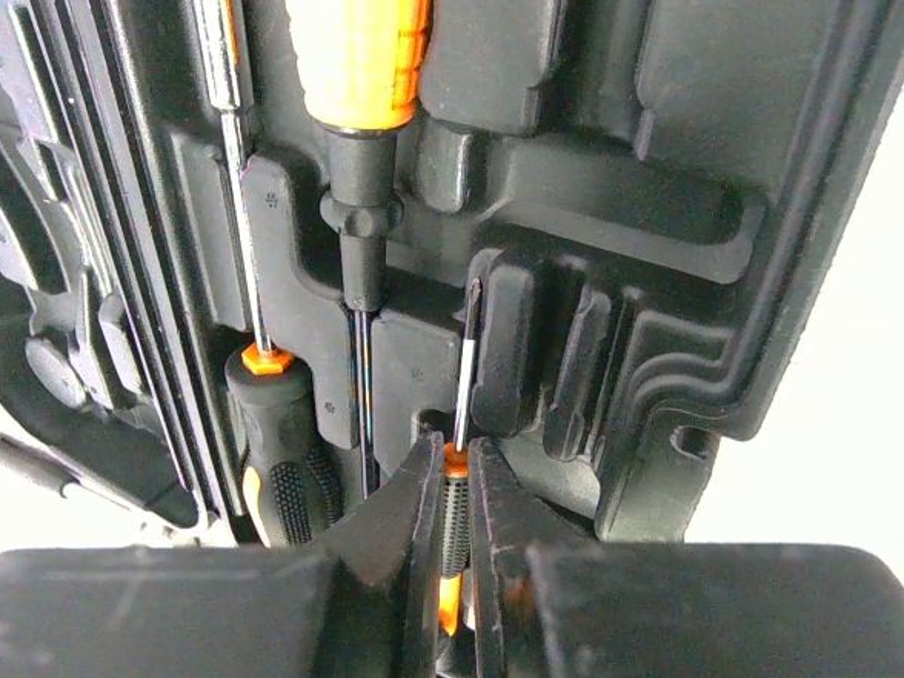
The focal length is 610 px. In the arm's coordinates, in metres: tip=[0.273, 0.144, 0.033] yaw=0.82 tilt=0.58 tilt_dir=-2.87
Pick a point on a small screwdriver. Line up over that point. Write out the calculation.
Small screwdriver: pixel (454, 454)
Going straight down, the gripper lands at: (456, 448)
Offset right in the picture ≈ 0.000 m
Offset up in the picture ≈ 0.000 m
Picture right, in the arm's axes = (cos(yaw), sin(yaw)) = (cos(0.82), sin(0.82)) = (0.682, 0.731)
Picture up, in the arm's axes = (-sin(yaw), cos(yaw)) = (-0.731, 0.682)
Move = offset right × picture right + offset up × picture up = 0.000 × (0.682, 0.731) + 0.000 × (-0.731, 0.682) = (0.000, 0.000) m
New position = tip + move = (0.273, 0.144) + (0.000, 0.000) = (0.273, 0.144) m
Length of the move = √(0.000² + 0.000²) = 0.000 m
Already lined up (within 0.02 m)? 0.000 < 0.02, so yes
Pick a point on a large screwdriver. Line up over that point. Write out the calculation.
Large screwdriver: pixel (362, 46)
Going straight down, the gripper lands at: (456, 448)
Offset right in the picture ≈ -0.011 m
Offset up in the picture ≈ 0.088 m
Picture right, in the arm's axes = (cos(yaw), sin(yaw)) = (cos(0.82), sin(0.82)) = (0.682, 0.731)
Picture up, in the arm's axes = (-sin(yaw), cos(yaw)) = (-0.731, 0.682)
Move = offset right × picture right + offset up × picture up = -0.011 × (0.682, 0.731) + 0.088 × (-0.731, 0.682) = (-0.072, 0.052) m
New position = tip + move = (0.273, 0.144) + (-0.072, 0.052) = (0.201, 0.196) m
Length of the move = √((-0.072)² + 0.052²) = 0.089 m
Already lined up (within 0.02 m)? 0.089 ≥ 0.02, so no
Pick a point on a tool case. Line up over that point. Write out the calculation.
Tool case: pixel (717, 199)
Going straight down, the gripper lands at: (456, 448)
Offset right in the picture ≈ 0.045 m
Offset up in the picture ≈ 0.065 m
Picture right, in the arm's axes = (cos(yaw), sin(yaw)) = (cos(0.82), sin(0.82)) = (0.682, 0.731)
Picture up, in the arm's axes = (-sin(yaw), cos(yaw)) = (-0.731, 0.682)
Move = offset right × picture right + offset up × picture up = 0.045 × (0.682, 0.731) + 0.065 × (-0.731, 0.682) = (-0.017, 0.077) m
New position = tip + move = (0.273, 0.144) + (-0.017, 0.077) = (0.256, 0.221) m
Length of the move = √((-0.017)² + 0.077²) = 0.079 m
Already lined up (within 0.02 m)? 0.079 ≥ 0.02, so no
